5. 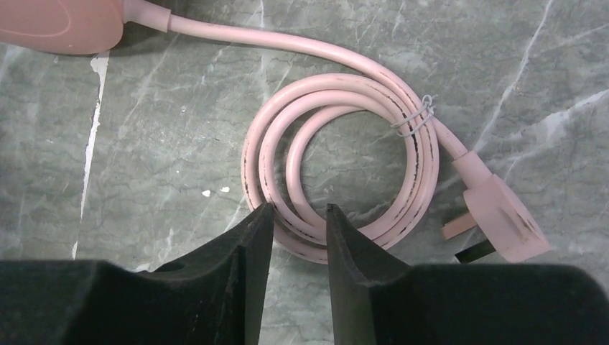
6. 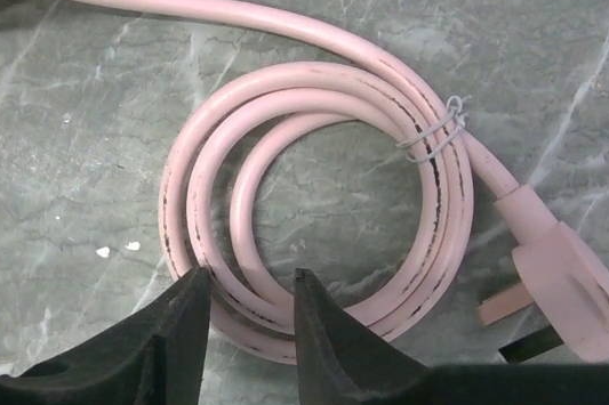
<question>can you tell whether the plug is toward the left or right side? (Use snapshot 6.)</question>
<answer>right</answer>
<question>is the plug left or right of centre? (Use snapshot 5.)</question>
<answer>right</answer>
